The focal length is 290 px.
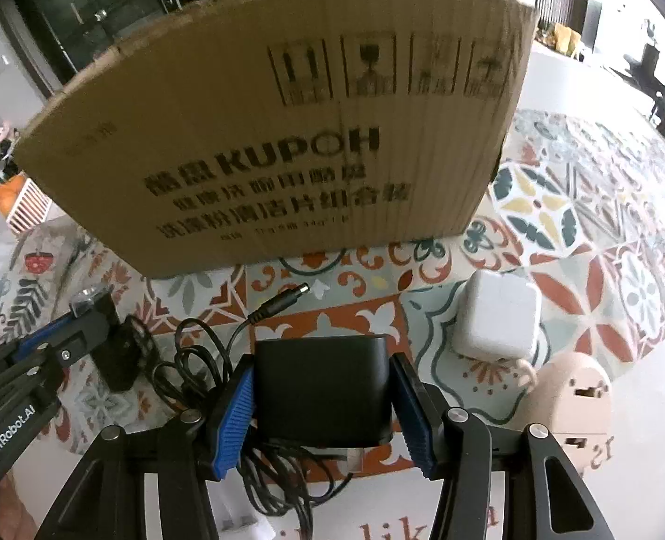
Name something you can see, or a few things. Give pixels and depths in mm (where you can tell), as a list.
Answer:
- black adapter [322,382]: 97 mm
- cardboard box [272,151]: 105 mm
- patterned cloth [600,244]
- white charger [499,321]: 124 mm

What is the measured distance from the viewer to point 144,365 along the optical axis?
15.8 cm

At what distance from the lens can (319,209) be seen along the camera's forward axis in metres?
0.143

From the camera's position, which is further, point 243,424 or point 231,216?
point 231,216

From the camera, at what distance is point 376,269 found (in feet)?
0.582

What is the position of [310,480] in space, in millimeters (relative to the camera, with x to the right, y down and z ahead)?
(-11, 112, 124)

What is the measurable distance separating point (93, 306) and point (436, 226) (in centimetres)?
20.7

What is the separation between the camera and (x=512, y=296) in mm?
129

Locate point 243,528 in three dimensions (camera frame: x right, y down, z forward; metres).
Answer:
(-0.046, 0.137, 0.102)

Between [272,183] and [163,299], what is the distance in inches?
5.17

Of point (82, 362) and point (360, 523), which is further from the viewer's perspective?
point (82, 362)

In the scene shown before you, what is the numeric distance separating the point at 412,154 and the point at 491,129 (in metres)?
0.038

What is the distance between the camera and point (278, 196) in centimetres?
13.1

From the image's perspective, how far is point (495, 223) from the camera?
18.2 cm

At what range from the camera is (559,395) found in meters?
0.094

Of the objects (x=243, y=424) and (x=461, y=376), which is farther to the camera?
(x=461, y=376)

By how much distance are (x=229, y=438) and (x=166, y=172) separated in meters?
0.107

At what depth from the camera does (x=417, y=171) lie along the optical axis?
12.4 cm
